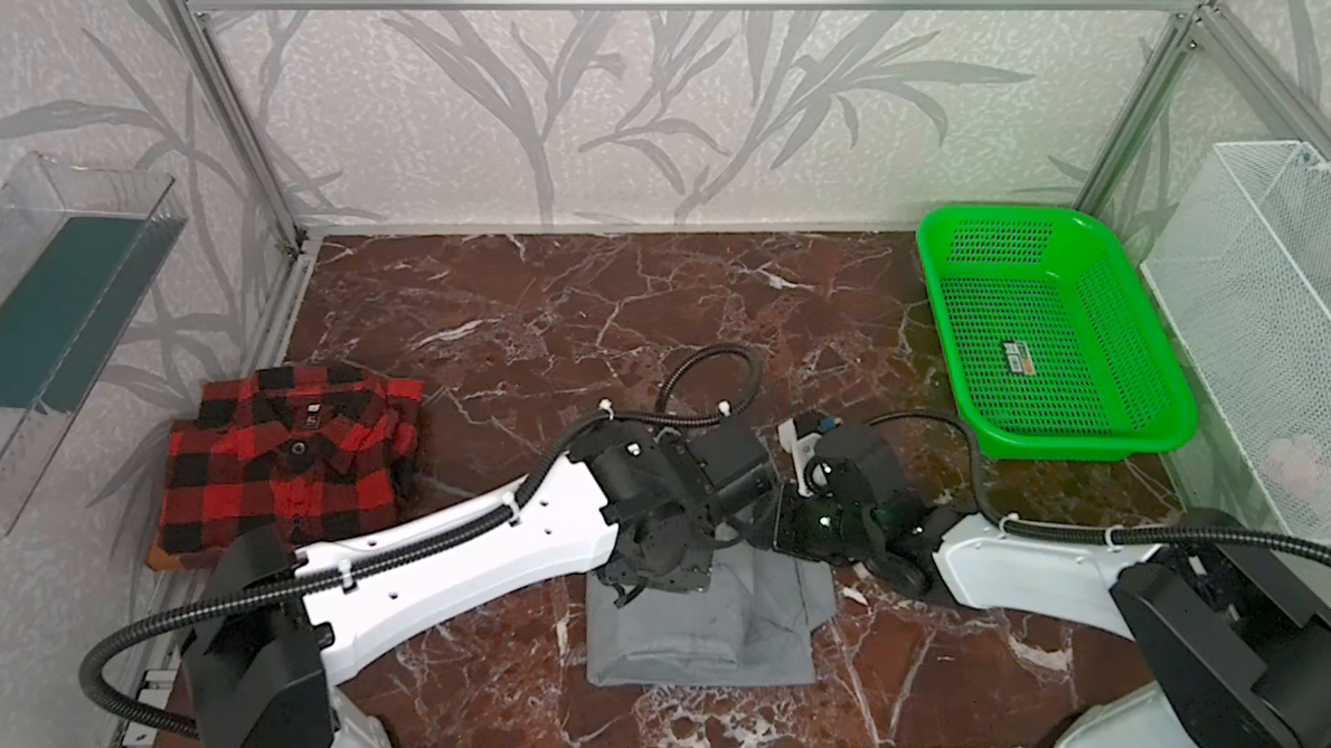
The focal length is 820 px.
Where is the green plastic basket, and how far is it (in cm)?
(1054, 350), 110.9 cm
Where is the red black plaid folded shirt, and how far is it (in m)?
(273, 444), 0.909 m
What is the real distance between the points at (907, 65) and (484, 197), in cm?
63.0
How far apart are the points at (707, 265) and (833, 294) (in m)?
0.187
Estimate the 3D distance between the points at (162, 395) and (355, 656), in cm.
69.3
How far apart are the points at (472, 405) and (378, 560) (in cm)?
62.0
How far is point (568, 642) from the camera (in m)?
0.866
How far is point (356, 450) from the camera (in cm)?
93.7
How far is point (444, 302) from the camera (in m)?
1.168
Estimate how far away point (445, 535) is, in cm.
46.5
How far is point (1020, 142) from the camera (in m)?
1.183
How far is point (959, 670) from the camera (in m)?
0.846
